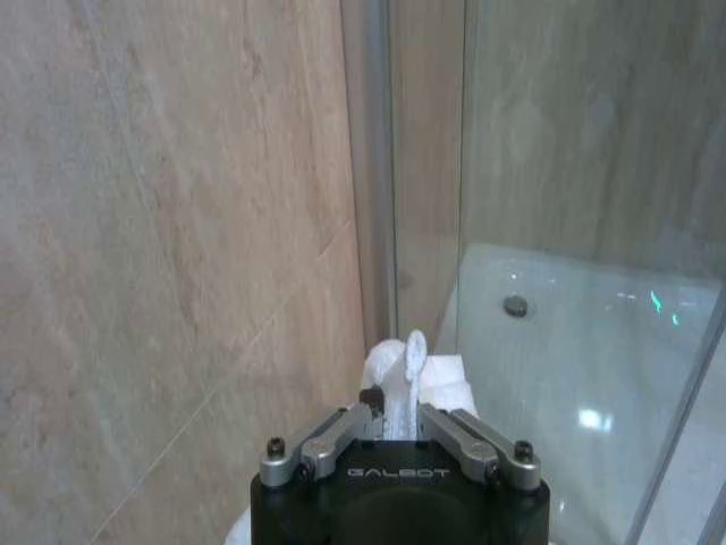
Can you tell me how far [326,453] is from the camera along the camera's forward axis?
0.119 meters

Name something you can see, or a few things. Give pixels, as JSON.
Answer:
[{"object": "towel", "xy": [414, 370]}]

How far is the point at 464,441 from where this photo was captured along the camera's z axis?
129 millimetres
